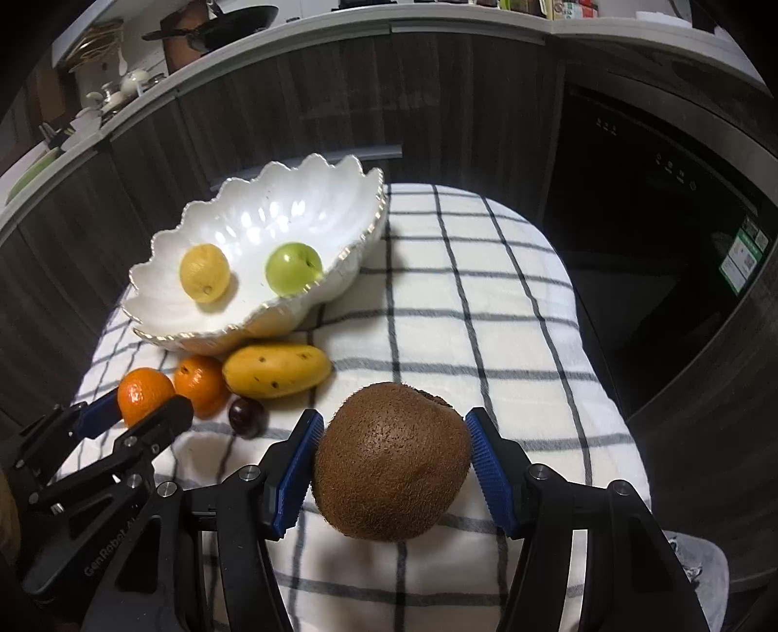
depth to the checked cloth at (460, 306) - 24.5 cm
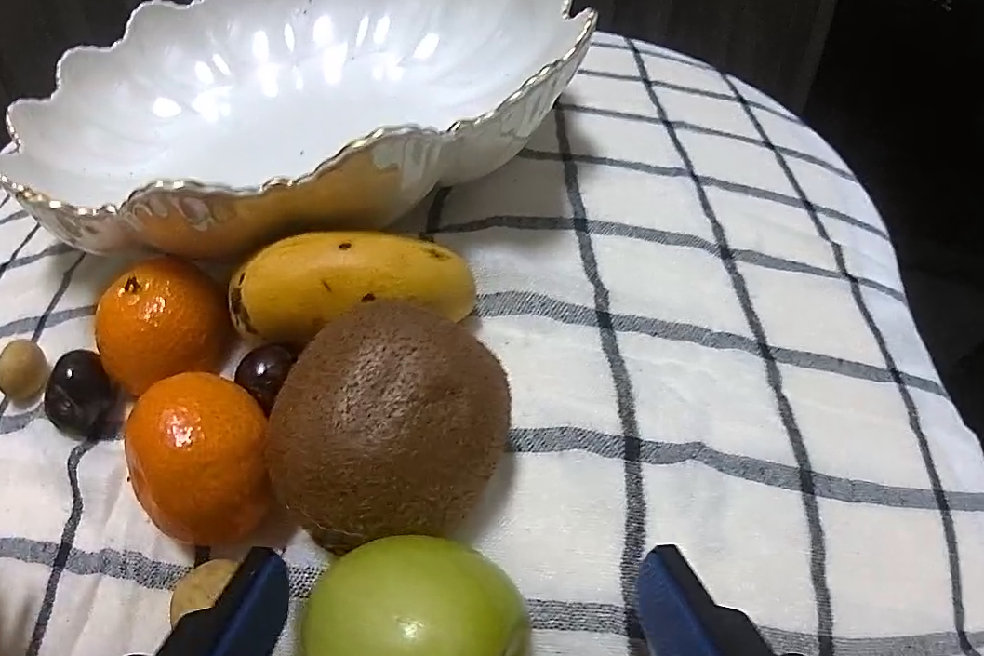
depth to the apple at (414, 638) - 9.6 cm
